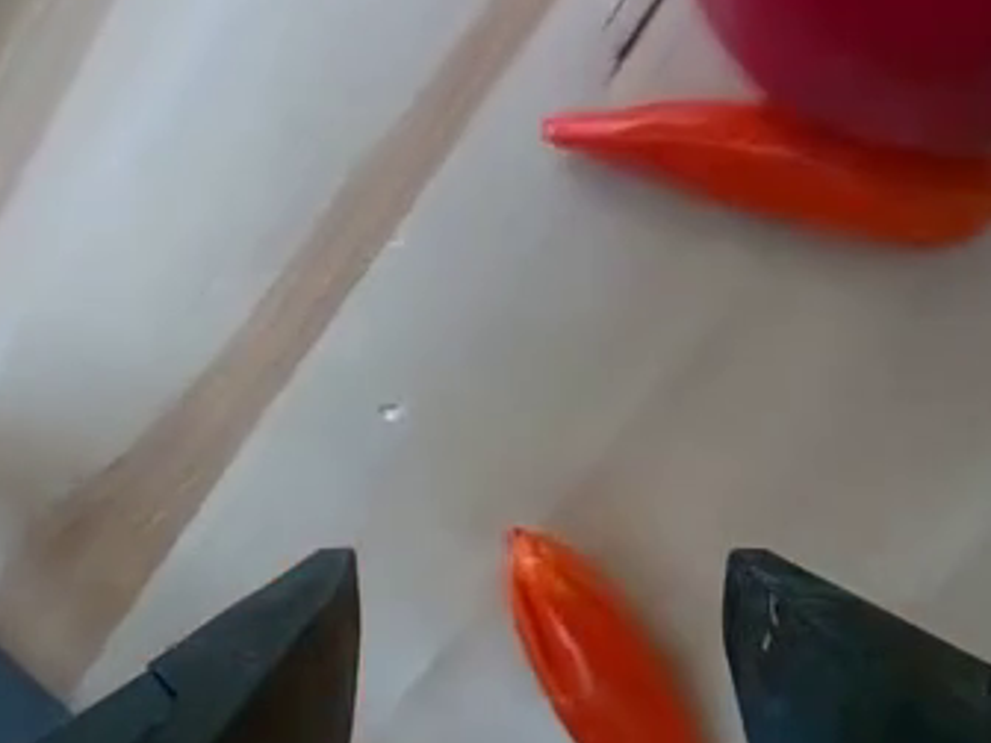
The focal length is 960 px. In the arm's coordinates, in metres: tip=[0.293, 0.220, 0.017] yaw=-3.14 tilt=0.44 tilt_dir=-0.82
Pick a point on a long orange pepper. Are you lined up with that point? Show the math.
Long orange pepper: pixel (600, 670)
Where the gripper would land: (585, 573)
Gap right in the image ~ 0.002 m
Gap up in the image ~ -0.013 m
Image right, in the arm's axes = (cos(yaw), sin(yaw)) = (cos(-3.14), sin(-3.14)) = (-1.000, -0.002)
Image up, in the arm's axes = (-sin(yaw), cos(yaw)) = (0.002, -1.000)
Move = gap right * image right + gap up * image up = 0.002 * (-1.000, -0.002) + (-0.013) * (0.002, -1.000) = (-0.002, 0.013) m
New position = tip + move = (0.293, 0.220) + (-0.002, 0.013) = (0.291, 0.233) m
Length of the move = sqrt((-0.002)**2 + 0.013**2) = 0.013 m
Lined up (within 0.02 m)? 0.013 < 0.02, so yes
